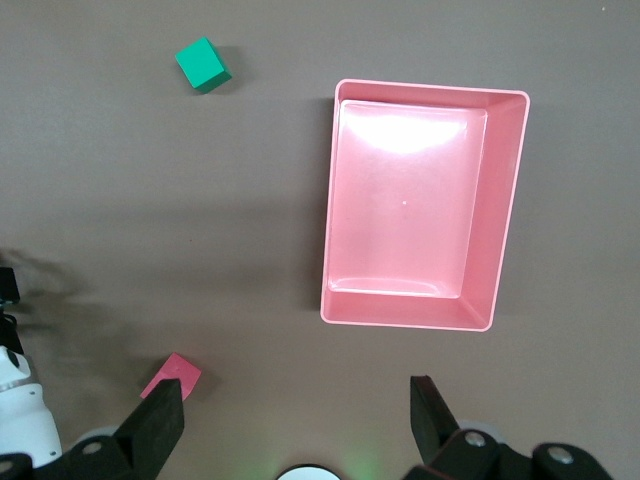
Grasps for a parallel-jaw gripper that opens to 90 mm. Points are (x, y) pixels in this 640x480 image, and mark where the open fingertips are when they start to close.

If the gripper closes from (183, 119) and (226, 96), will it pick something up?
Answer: No

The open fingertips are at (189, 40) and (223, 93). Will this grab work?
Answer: Yes

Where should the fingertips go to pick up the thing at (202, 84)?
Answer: [[185, 80], [228, 54]]

